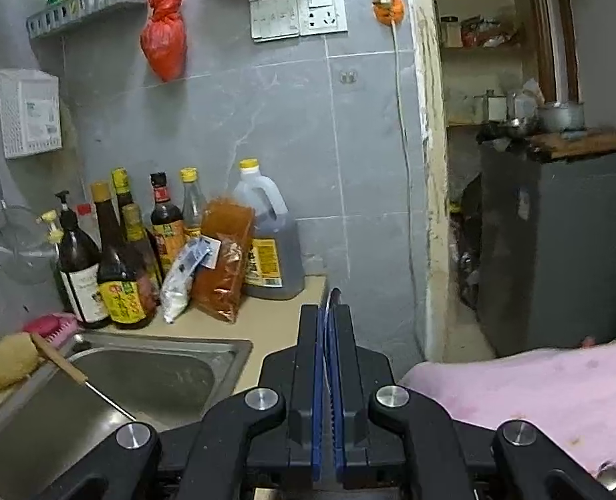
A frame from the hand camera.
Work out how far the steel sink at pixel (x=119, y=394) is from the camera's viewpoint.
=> 622 millimeters.
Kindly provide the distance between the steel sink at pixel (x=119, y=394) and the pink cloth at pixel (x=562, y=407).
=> It's about 659 millimeters.
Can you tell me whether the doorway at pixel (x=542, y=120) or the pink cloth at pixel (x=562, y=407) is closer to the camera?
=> That's the pink cloth.
